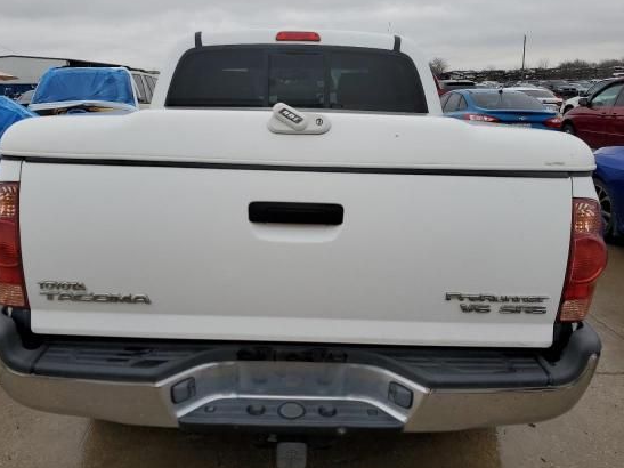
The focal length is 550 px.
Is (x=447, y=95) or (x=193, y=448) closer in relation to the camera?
(x=193, y=448)

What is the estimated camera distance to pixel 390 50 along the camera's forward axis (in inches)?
141

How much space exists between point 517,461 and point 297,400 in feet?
4.47

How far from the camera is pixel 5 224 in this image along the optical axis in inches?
73.4

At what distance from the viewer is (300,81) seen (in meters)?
3.59

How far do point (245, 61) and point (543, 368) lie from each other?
2.56m

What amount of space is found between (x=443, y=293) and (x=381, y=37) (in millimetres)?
2275

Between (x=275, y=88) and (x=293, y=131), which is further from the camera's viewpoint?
(x=275, y=88)

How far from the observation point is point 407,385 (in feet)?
6.18

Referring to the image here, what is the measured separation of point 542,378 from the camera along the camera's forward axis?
1.92 m

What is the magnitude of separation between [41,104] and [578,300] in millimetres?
9832

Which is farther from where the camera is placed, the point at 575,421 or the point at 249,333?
the point at 575,421

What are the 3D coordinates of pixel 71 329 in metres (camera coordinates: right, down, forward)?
(-0.86, 0.34, 1.96)

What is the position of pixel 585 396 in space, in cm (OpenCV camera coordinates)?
(158, 94, 321)

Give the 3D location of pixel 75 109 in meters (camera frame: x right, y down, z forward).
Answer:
(-4.10, -2.17, 9.42)

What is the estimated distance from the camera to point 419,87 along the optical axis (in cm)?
355

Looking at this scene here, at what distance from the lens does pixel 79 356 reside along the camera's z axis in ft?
6.38

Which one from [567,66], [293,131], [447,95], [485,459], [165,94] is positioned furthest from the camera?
[567,66]

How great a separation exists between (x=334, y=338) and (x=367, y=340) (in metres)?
0.12

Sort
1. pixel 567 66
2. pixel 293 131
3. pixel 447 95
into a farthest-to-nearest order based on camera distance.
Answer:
pixel 567 66 → pixel 447 95 → pixel 293 131

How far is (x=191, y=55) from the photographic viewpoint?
11.6ft

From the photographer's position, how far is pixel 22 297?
1.94 meters

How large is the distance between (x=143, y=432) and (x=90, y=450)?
26 centimetres
